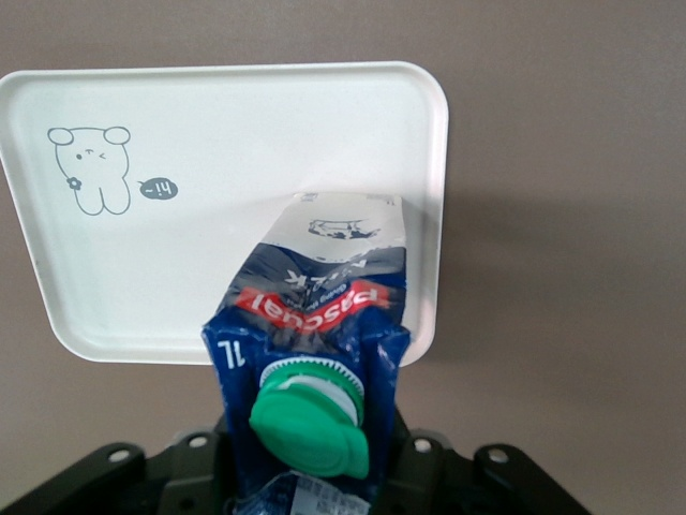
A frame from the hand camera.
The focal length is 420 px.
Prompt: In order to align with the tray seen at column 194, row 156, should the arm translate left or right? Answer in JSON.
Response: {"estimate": "left"}

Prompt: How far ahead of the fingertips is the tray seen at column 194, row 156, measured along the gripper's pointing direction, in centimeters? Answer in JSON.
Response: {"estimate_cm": 14.4}

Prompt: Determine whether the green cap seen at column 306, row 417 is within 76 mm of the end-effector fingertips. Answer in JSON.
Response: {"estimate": true}

